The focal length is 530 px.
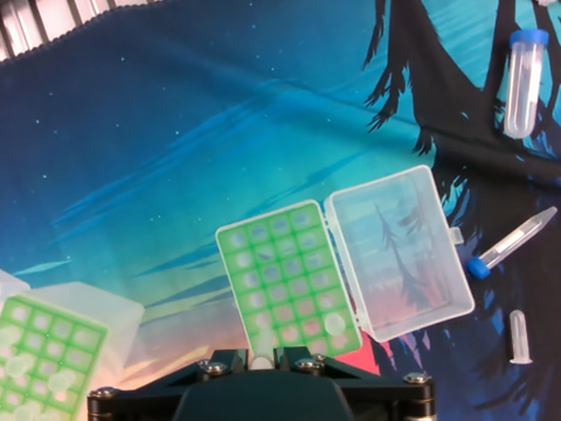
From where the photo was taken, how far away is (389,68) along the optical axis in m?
0.55

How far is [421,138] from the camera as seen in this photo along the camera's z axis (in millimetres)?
537

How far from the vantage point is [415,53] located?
55.3 centimetres

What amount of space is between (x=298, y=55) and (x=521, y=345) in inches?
14.73

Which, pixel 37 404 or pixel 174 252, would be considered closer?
pixel 37 404

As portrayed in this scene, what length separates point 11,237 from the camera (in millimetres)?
553

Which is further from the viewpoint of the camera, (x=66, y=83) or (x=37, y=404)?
(x=66, y=83)

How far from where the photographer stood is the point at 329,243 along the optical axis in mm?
417

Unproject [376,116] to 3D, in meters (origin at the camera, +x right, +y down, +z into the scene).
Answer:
(0.097, -0.095, 0.537)

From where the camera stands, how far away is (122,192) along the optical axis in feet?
1.82

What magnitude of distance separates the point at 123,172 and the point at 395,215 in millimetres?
289

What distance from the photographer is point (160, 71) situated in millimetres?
555

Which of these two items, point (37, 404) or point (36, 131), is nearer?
point (37, 404)

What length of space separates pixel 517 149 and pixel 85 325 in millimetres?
444

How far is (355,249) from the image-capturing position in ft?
1.80

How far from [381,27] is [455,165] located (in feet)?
0.53

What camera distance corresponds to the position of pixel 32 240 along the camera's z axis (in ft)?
1.81

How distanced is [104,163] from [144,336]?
0.19 m

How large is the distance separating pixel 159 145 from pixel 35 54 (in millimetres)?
164

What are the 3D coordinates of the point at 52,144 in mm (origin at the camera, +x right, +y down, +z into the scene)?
(-241, -70, 555)

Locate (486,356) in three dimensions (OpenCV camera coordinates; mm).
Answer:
(211, 149, 547)
